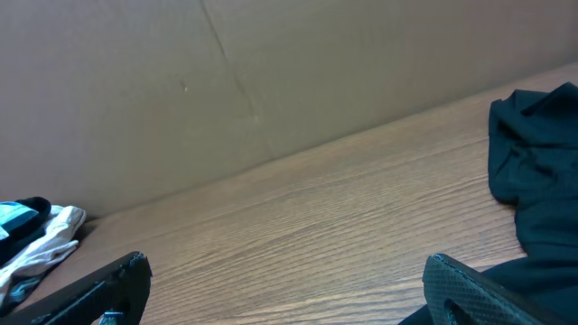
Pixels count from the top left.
1. how far is the black garment at pixel (533, 162) off the gripper centerline, left or right?
right 279 mm
2. From the fingertips, how far forward (along the gripper axis) is the black garment at pixel (533, 162)?
229 mm
